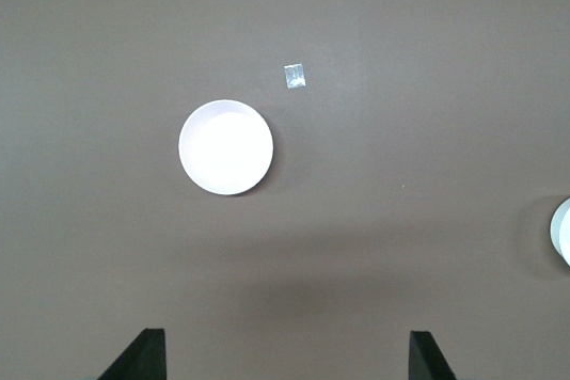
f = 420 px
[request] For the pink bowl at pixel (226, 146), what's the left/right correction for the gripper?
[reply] 11.0 cm to the left
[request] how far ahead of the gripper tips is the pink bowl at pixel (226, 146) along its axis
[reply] Around 40.4 cm
